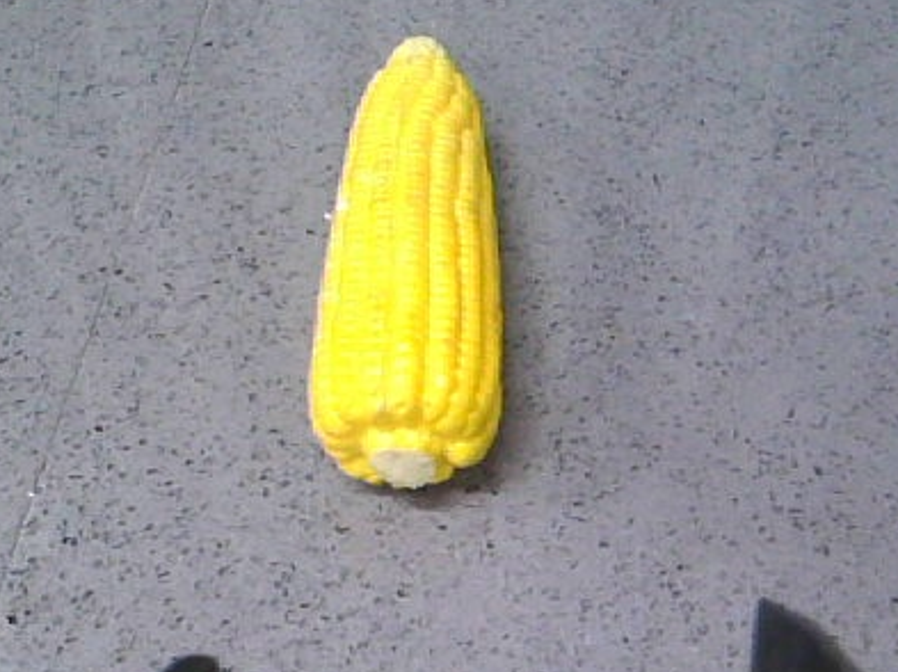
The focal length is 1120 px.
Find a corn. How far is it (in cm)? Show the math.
Position in the image: (407, 332)
Endpoints: (327, 262), (496, 262)
Size in the image = 496 - 327 = 169 px
Physical size ≈ 4.7 cm
Depth = focal length × physical size / size in the image = 1120 × 4.7 / 169 = 31.1 cm
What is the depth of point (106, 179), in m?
0.384
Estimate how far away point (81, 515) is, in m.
0.301
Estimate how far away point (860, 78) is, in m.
0.435
